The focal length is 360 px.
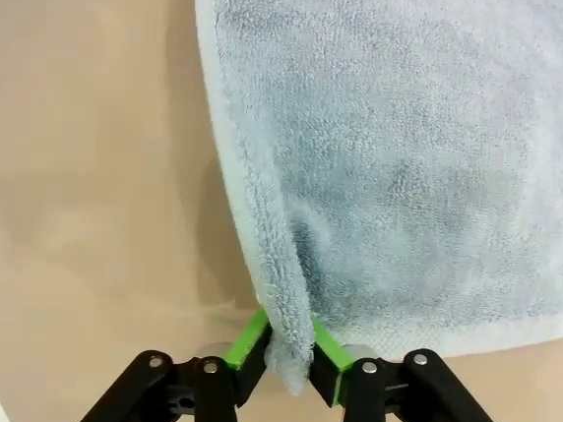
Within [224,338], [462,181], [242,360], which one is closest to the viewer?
[242,360]

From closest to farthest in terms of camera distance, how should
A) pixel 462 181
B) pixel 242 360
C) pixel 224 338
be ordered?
pixel 242 360 → pixel 462 181 → pixel 224 338

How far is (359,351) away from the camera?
0.367 feet

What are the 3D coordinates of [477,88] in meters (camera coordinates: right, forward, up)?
(0.076, 0.119, 0.048)

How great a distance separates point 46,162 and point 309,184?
113 millimetres

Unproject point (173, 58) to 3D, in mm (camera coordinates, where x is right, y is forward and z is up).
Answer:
(-40, 122, 58)

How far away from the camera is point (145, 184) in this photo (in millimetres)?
133

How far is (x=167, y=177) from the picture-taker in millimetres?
133

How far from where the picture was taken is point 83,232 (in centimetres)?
13.8

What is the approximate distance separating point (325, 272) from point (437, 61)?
91 mm

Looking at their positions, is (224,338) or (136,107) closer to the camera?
(136,107)

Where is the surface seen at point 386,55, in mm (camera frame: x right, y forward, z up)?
(38, 118, 57)

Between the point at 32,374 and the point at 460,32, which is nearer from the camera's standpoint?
the point at 460,32

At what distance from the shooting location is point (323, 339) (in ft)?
0.39

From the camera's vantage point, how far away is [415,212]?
0.415 feet

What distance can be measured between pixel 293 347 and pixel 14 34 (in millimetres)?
183

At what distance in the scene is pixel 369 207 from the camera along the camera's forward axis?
126 millimetres

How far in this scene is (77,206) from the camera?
0.14 meters

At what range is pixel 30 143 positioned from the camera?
0.421 feet

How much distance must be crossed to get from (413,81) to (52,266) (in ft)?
0.57

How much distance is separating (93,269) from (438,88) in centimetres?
16.0

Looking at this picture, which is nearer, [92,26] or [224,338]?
[92,26]

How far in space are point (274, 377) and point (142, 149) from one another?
11.7 centimetres
